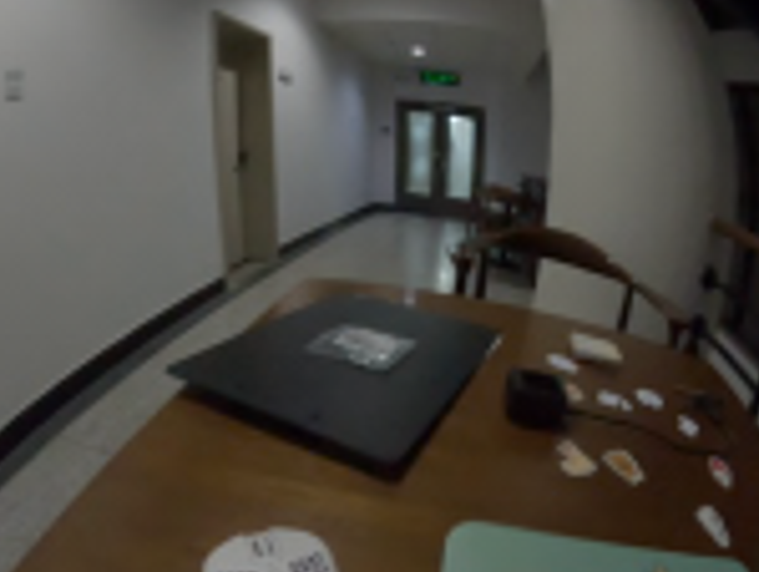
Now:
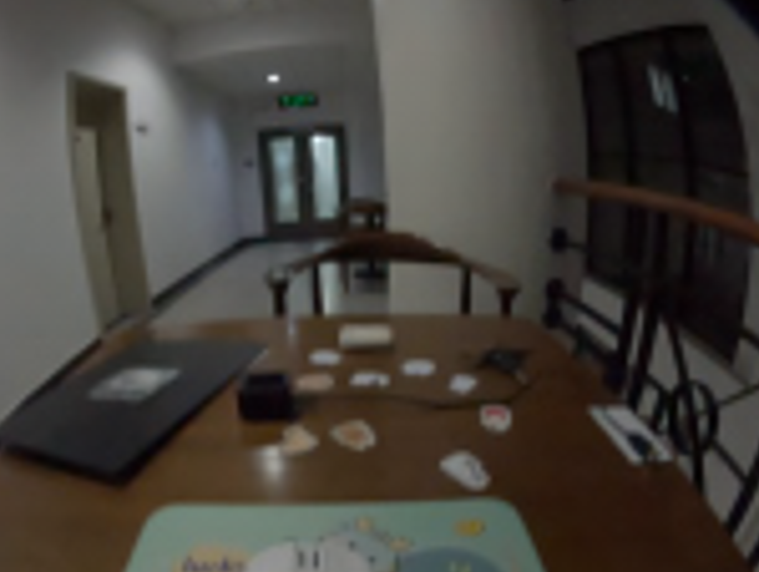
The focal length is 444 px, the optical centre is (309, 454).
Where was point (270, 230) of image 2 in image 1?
[400, 200]
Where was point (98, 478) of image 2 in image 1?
[351, 462]
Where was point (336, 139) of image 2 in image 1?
[474, 122]
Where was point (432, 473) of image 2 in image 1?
[691, 523]
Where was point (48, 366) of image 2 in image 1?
[167, 299]
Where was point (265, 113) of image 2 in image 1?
[406, 85]
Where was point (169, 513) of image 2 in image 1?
[471, 532]
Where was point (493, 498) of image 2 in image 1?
[735, 559]
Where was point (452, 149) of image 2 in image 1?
[621, 162]
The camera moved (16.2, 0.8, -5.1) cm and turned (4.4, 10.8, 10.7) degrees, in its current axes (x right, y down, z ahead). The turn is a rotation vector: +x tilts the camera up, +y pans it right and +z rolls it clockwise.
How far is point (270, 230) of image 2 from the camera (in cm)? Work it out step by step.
Match in image 1: (400, 200)
Lens distortion: too large to triangulate
Estimated depth ~ 639.0 cm
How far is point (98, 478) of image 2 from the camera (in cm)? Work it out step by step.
Match in image 1: (351, 462)
Lens distortion: too large to triangulate
Estimated depth ~ 36.5 cm
